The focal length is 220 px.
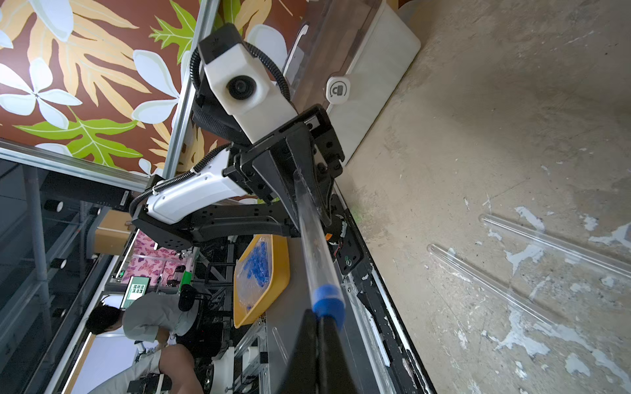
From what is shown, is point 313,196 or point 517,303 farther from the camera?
point 517,303

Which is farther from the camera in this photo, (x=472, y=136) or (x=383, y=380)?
(x=383, y=380)

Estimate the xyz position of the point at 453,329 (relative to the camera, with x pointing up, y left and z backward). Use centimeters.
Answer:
(-16.6, -18.6, -29.5)

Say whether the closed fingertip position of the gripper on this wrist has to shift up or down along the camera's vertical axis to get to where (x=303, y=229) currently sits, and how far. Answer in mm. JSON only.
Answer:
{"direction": "up", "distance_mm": 31}

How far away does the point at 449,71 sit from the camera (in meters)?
0.397

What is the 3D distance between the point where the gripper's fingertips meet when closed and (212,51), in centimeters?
16.8

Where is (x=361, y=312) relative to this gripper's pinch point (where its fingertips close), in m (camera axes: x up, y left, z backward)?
(-0.160, -0.091, -0.334)

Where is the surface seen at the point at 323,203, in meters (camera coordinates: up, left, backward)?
(-0.005, -0.007, -0.167)

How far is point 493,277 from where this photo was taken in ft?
0.894

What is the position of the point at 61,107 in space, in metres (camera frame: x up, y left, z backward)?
(0.191, 0.584, -0.510)

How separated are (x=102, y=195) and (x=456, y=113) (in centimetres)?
97.3

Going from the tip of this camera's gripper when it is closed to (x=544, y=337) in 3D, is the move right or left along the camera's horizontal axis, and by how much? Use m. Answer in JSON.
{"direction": "right", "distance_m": 0.234}

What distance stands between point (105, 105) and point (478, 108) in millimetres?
780

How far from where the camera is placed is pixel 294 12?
1.699ft

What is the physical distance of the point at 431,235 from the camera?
1.156 feet

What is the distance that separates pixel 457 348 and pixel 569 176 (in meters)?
0.228

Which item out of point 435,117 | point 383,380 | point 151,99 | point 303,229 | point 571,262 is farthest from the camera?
point 151,99

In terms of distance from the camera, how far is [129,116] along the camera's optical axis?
0.554m

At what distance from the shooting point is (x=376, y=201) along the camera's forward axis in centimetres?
47.2

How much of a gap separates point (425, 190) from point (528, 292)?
18.2 cm

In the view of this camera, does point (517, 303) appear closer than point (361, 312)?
Yes

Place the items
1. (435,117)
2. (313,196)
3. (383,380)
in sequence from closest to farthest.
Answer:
(313,196) < (383,380) < (435,117)

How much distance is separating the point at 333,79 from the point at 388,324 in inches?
17.02

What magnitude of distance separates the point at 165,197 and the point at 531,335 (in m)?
0.502

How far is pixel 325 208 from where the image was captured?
0.169 m

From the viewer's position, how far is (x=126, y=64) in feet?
1.624

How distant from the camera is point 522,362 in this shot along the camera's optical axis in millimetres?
234
